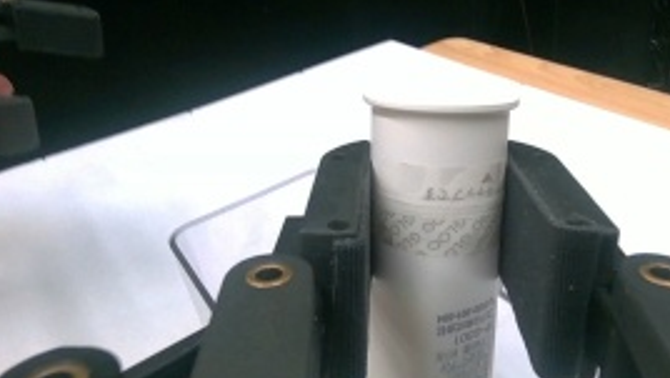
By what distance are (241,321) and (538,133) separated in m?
0.39

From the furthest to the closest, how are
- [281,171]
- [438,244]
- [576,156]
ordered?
1. [281,171]
2. [576,156]
3. [438,244]

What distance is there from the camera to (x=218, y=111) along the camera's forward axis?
1.714ft

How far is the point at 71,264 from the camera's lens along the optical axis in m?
0.35

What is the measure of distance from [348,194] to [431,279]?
0.069ft

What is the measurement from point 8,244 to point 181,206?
0.11 metres

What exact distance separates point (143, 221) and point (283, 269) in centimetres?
33.1

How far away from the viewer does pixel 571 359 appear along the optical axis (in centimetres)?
7.7

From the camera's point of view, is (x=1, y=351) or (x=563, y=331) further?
(x=1, y=351)

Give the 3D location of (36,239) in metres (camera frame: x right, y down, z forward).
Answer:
(-0.198, 0.032, 0.380)

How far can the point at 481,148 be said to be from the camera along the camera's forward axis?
8.6cm

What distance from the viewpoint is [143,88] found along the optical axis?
0.88m

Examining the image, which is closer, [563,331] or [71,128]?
[563,331]

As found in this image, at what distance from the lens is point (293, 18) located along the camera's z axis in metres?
1.01

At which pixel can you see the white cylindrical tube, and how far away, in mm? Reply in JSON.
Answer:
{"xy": [436, 266], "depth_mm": 91}

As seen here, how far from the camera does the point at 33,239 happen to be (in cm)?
38.0

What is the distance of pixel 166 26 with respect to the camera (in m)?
0.87

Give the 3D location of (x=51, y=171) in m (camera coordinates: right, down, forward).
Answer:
(-0.228, -0.015, 0.456)
